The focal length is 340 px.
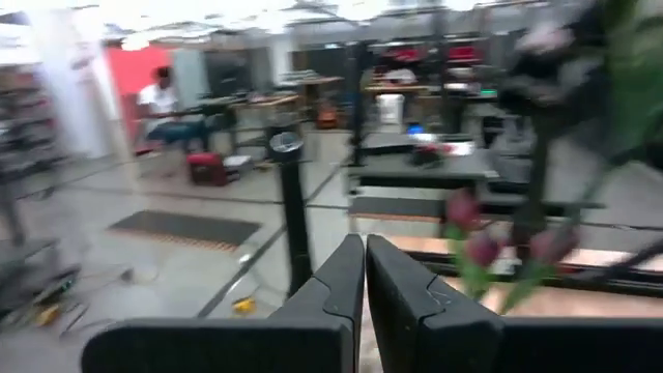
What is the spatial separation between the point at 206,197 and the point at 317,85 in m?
2.24

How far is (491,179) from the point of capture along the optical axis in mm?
1112

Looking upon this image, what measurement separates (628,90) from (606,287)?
644 millimetres

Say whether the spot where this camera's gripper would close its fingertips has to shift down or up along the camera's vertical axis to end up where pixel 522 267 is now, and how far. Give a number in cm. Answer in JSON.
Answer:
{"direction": "down", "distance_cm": 15.8}

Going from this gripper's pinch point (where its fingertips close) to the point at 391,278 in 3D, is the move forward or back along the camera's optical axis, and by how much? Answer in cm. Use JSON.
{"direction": "back", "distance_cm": 3.4}

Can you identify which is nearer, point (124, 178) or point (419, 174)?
point (419, 174)

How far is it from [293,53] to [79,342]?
3.98 m

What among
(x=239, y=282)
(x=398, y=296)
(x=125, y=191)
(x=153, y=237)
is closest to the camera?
(x=398, y=296)

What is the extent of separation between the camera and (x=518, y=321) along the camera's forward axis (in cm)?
3.5

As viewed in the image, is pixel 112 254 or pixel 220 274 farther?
pixel 112 254

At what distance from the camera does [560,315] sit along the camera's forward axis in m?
0.66

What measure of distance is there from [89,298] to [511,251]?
99.93 inches

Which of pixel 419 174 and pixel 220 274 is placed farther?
pixel 220 274

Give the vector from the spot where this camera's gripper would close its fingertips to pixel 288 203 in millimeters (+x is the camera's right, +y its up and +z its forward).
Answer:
(-247, -51, 1621)

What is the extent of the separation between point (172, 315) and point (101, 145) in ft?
14.28

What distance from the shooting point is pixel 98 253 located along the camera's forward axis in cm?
273.2

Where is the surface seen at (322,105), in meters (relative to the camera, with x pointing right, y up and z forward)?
(-0.172, 1.237, 4.901)

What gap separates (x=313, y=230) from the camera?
2.92 meters

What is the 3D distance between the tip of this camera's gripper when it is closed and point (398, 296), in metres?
0.04

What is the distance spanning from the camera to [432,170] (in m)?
1.10

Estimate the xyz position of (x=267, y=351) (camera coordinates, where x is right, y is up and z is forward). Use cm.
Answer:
(-0.7, -1.7, 3.6)

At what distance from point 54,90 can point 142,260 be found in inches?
150.38

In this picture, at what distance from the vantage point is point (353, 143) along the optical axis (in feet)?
3.84

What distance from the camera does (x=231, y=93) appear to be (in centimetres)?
393.2

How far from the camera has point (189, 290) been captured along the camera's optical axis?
221.4 centimetres

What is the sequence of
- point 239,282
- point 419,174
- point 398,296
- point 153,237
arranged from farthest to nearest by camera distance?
point 153,237
point 239,282
point 419,174
point 398,296

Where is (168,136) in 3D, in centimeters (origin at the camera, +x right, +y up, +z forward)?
(-211.8, 68.4, 425.7)
